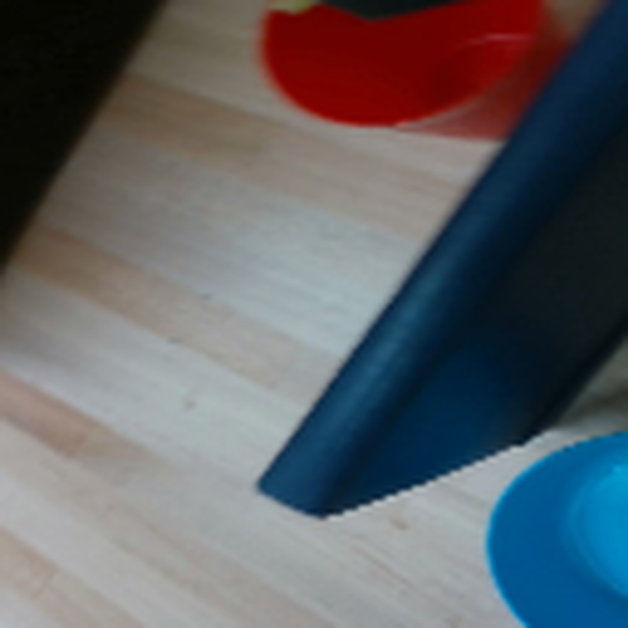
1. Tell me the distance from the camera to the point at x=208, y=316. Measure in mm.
398 millimeters.
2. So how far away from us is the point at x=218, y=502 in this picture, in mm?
383 millimeters.
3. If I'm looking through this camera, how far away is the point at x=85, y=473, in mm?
427 millimeters.
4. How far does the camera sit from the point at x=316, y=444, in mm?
157 millimeters.
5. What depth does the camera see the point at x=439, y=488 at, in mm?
329 millimeters.
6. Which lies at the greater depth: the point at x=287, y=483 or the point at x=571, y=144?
The point at x=287, y=483.
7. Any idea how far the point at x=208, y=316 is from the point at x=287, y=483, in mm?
247 millimeters.
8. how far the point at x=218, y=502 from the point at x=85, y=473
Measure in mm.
87 millimeters.
